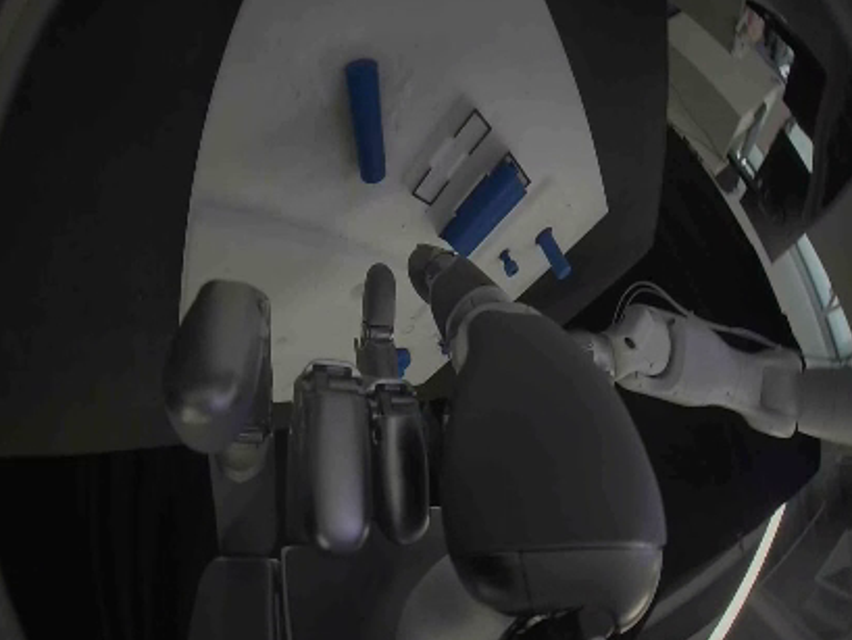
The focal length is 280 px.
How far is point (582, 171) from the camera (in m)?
0.230
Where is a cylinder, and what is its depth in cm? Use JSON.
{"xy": [365, 119], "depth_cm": 11.4}
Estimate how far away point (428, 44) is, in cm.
10.7
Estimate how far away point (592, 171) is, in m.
0.237
